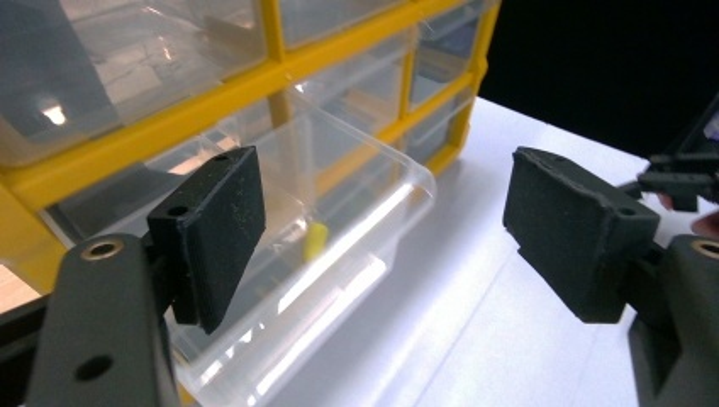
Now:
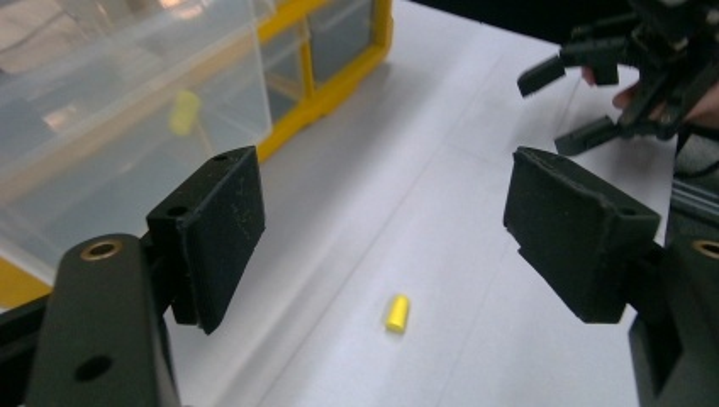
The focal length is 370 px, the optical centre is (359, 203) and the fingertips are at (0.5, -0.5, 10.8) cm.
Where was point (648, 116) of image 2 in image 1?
out of view
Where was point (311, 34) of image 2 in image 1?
[407, 149]
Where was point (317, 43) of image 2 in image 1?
[411, 155]
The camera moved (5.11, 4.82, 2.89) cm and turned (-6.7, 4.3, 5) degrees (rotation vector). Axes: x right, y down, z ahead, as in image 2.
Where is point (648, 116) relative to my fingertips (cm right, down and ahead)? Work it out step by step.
Same point in image 1: out of view, so can't triangulate
Depth ≈ 26.5 cm
Right of the camera ≈ 21.0 cm
Down from the camera ≈ -6.4 cm
Offset = (right, down, depth) - fingertips = (21.0, -6.4, 26.5) - (0.5, -0.5, 10.8) = (20.5, -5.9, 15.7) cm
Between the fingers? no
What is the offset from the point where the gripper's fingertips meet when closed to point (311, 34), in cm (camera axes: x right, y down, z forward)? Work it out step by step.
Same point in image 1: (407, 149)
Lens distortion: small
Corrected for the turn = (407, 149) rotated by (6.7, -4.3, -5) degrees = (373, 101)
Shift in y = 101 - 34 = 67 px
Pixels from centre = 101 - 203 = -102 px
Depth = (focal length * move down - pixels from centre * move ahead) / shift = (370 * 4.82 - (-102) * 2.89) / 67 = (1783.4 - (-294.78)) / 67 = 2078.18 / 67 = 31.0 cm
Right of the camera ≈ -4.1 cm
Down from the camera ≈ -14.3 cm
Offset = (right, down, depth) - fingertips = (-4.1, -14.3, 31.0) - (0.5, -0.5, 10.8) = (-4.6, -13.8, 20.2) cm
Between the fingers? no
